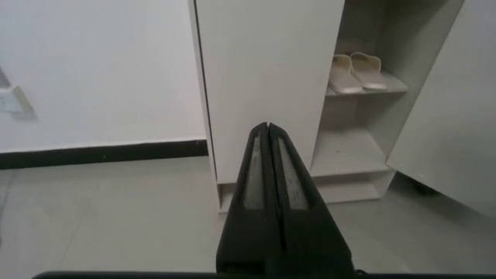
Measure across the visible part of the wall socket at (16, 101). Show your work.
Physical size ≈ 7.4 cm
Opposite edges: (16, 85), (16, 111)
Size in pixels = 111 − 85 = 26 px
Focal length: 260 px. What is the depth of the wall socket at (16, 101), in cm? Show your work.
Distance from the camera = focal length × physical size / size in pixels = 260 × 7.4 / 26 = 74.0 cm
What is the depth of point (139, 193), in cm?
77.6
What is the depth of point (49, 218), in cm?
72.1
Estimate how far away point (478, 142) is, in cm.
50.3
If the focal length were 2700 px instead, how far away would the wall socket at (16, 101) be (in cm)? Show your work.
Distance from the camera = focal length × physical size / size in pixels = 2700 × 7.4 / 26 = 768.5 cm
